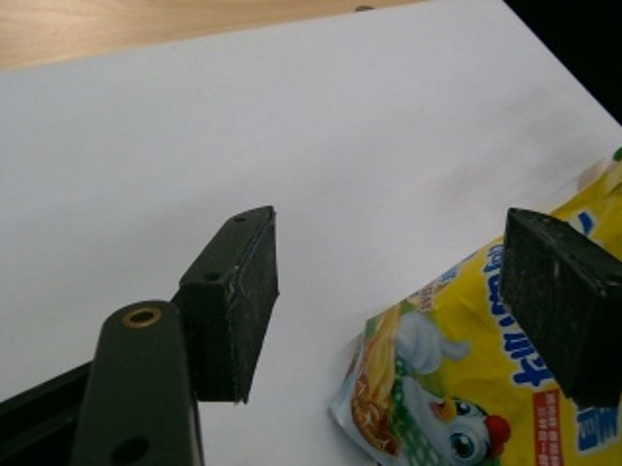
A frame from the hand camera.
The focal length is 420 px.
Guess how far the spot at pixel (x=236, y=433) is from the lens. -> The camera is 0.215 m from the spot at pixel (x=236, y=433).
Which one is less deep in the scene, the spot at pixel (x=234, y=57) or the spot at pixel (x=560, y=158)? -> I'd say the spot at pixel (x=234, y=57).
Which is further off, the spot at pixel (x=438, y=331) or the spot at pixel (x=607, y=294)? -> That would be the spot at pixel (x=438, y=331).
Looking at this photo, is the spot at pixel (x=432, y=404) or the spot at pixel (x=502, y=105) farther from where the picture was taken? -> The spot at pixel (x=502, y=105), it's more distant.
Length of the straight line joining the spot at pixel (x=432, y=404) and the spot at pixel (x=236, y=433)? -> It's about 0.101 m.
